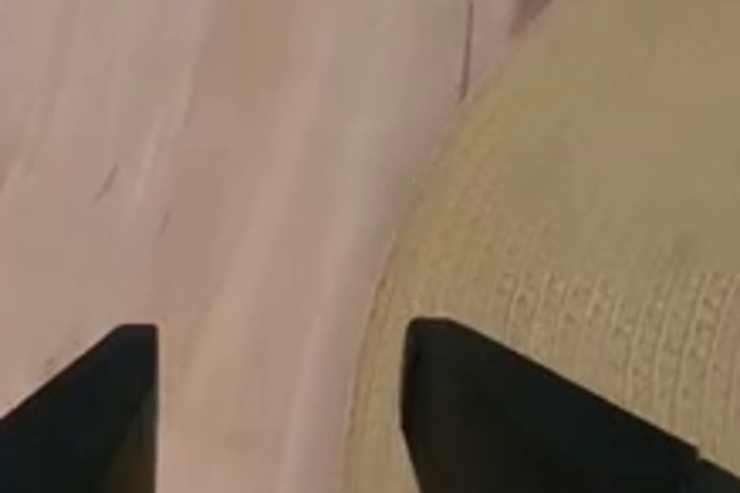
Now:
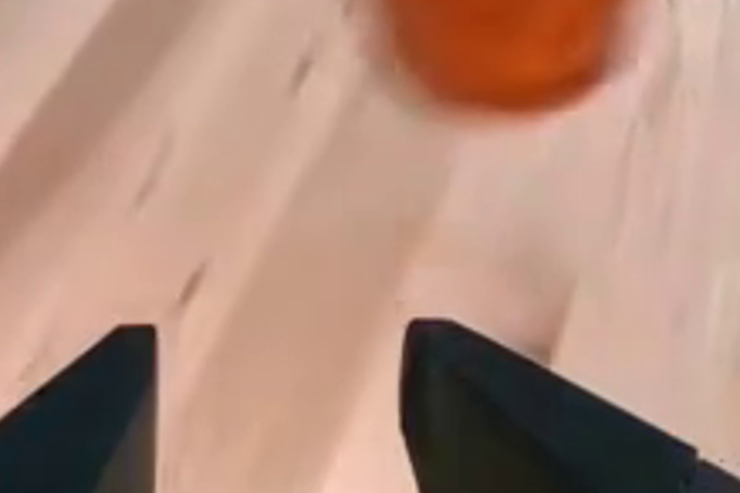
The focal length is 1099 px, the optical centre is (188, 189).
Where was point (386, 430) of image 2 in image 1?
out of view
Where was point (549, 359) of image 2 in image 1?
out of view
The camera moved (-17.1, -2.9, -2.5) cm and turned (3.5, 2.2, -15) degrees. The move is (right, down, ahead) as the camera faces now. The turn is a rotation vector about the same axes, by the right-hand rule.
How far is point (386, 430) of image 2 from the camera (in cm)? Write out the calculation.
In image 1: out of view, so can't triangulate
Estimated depth ~ 29.5 cm
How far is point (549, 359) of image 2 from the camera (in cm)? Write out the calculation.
In image 1: out of view, so can't triangulate
Estimated depth ~ 30.4 cm
